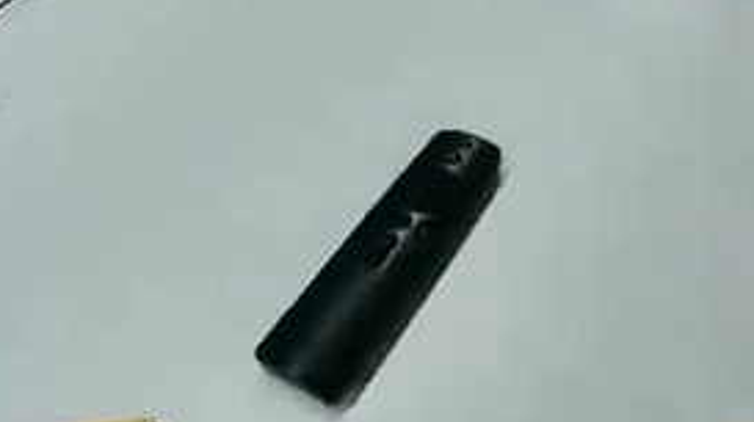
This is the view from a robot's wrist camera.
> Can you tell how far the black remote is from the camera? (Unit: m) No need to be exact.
Along the camera's viewing axis, the black remote is 0.21 meters out.
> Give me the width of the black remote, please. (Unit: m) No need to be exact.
The span of the black remote from edge to edge is 0.04 meters.
